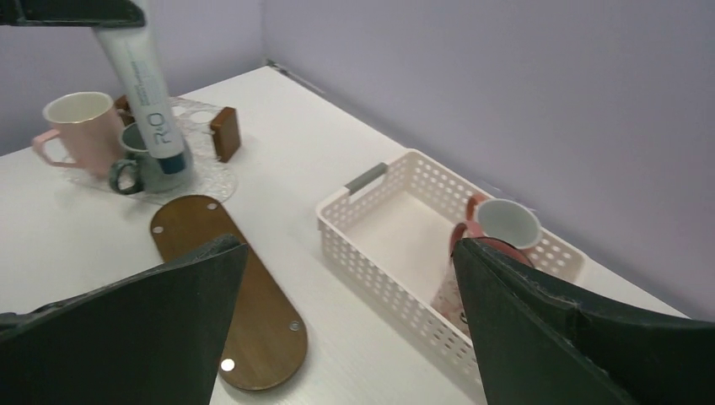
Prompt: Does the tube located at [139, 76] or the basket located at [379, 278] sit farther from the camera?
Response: the basket

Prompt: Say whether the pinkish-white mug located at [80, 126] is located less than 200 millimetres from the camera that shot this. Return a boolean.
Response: false

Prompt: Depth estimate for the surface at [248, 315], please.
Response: 414 millimetres

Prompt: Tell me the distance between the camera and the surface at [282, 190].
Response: 597 millimetres

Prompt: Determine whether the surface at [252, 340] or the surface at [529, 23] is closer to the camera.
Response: the surface at [252, 340]

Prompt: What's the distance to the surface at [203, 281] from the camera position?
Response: 110 millimetres

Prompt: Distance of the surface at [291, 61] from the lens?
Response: 872 millimetres

